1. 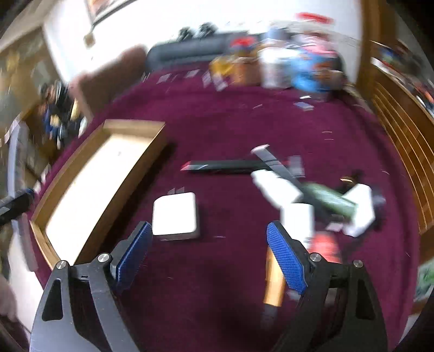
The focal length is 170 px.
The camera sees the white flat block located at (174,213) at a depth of seventeen centimetres.
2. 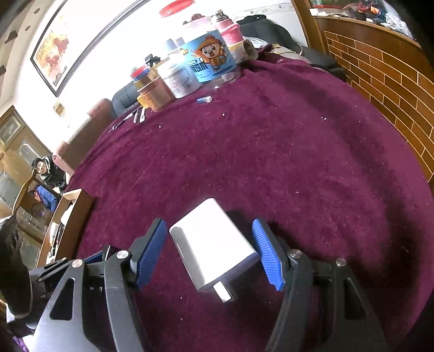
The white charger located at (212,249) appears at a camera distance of ten centimetres.
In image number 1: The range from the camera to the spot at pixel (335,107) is twenty-nine centimetres.
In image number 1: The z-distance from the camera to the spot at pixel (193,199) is eighteen centimetres.
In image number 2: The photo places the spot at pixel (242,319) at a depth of eight centimetres.
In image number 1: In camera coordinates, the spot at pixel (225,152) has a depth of twenty-six centimetres.
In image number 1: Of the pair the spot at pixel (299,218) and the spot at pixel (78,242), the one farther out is the spot at pixel (78,242).
